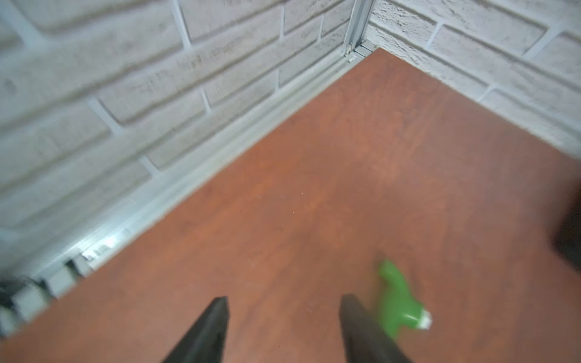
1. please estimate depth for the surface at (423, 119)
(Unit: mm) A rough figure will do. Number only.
365
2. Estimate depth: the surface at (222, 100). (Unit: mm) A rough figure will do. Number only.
326
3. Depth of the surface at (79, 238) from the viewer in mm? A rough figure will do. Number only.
260
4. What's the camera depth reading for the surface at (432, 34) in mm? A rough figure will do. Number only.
410
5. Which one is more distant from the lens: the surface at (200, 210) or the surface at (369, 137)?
surface at (369, 137)
